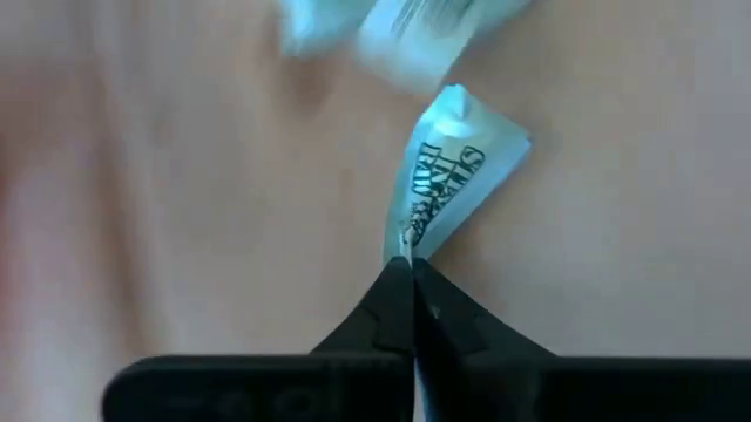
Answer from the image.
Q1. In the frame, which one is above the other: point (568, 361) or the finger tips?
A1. The finger tips.

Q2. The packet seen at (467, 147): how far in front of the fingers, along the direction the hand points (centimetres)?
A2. Approx. 0.6 cm.

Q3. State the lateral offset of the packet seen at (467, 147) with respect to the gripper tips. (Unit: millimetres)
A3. 14 mm to the right.

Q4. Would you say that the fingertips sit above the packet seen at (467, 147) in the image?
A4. No.

